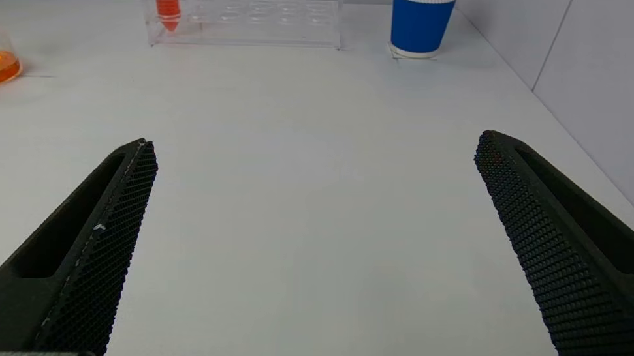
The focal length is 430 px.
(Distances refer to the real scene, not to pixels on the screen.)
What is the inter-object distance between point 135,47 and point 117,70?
0.061 metres

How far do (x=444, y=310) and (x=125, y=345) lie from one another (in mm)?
174

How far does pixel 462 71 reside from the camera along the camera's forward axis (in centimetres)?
48.5

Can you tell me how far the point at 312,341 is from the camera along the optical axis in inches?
8.89

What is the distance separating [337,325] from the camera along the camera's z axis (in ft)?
0.769

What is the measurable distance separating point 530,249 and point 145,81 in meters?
0.418

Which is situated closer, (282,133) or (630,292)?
(630,292)

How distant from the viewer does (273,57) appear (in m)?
0.491

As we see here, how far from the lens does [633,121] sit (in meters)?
0.332

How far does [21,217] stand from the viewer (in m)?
0.275

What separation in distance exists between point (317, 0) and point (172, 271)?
0.524 m

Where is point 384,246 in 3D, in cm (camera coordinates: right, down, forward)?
(4.3, 4.4, 28.0)

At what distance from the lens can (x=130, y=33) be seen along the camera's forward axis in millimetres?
524

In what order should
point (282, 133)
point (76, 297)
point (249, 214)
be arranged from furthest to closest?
1. point (282, 133)
2. point (249, 214)
3. point (76, 297)

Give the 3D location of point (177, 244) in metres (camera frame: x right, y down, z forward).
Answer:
(-0.090, 0.043, 0.269)

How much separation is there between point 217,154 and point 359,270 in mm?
153

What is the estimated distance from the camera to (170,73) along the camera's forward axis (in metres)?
0.447

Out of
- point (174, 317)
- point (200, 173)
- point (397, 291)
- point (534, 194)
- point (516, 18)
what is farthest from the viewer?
point (516, 18)

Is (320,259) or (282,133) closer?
(320,259)

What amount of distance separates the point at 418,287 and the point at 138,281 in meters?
0.166

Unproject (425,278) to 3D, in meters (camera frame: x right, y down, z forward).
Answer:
(0.065, 0.060, 0.263)

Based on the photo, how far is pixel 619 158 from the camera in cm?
34.5

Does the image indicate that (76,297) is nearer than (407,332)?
Yes
